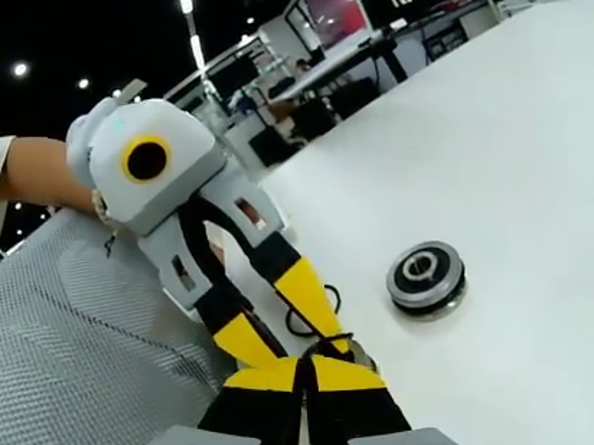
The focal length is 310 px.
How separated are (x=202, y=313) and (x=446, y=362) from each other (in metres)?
0.122

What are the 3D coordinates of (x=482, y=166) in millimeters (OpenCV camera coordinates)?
(146, -42, 206)

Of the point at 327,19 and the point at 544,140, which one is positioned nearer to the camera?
the point at 544,140

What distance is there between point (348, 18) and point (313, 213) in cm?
52.1

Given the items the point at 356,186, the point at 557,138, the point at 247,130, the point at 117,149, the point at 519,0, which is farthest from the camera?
the point at 247,130

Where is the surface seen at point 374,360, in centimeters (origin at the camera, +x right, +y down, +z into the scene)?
(3.9, 7.2, 14.2)

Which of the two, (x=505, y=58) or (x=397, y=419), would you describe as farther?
(x=505, y=58)

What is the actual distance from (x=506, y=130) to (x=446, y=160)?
0.218 feet

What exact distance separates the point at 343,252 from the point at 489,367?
0.149m

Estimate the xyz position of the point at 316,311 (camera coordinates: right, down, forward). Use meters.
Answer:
(0.009, 0.042, 0.140)

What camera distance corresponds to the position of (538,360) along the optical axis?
8.7 cm

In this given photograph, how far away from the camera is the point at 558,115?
7.02 inches

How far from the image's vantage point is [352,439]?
59mm

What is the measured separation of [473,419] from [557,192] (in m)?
0.141

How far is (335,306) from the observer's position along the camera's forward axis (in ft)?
0.645

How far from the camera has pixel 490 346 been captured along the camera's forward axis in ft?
0.359

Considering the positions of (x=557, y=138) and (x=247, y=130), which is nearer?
(x=557, y=138)

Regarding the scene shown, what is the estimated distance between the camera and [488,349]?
109mm

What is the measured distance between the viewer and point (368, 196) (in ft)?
0.935

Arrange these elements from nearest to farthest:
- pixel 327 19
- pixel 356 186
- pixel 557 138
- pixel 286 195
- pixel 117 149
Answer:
pixel 117 149 < pixel 557 138 < pixel 356 186 < pixel 286 195 < pixel 327 19

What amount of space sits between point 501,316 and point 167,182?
174mm

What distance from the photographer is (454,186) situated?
212 millimetres

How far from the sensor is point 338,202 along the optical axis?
0.316m
